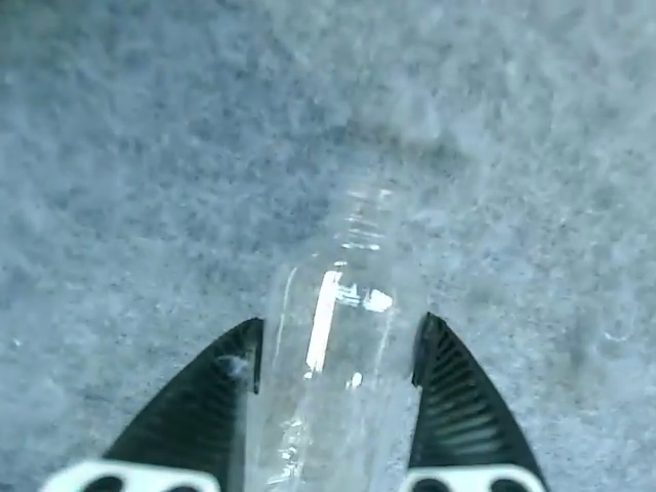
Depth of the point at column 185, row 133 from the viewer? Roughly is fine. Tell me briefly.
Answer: About 12 centimeters from the camera.
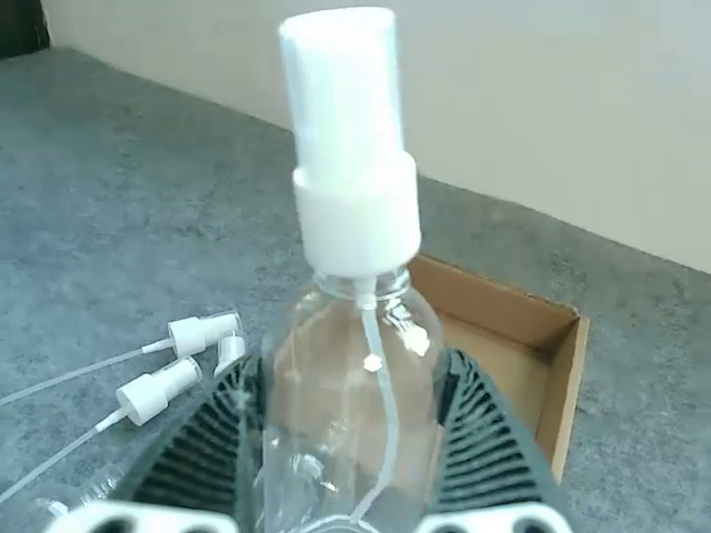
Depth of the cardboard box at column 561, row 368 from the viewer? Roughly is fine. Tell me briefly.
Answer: About 29 centimeters from the camera.
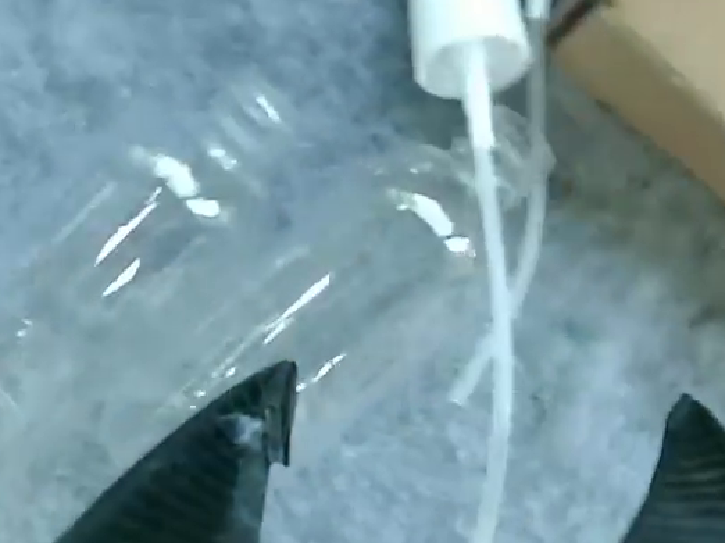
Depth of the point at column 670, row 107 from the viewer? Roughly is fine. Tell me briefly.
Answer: About 12 centimeters from the camera.
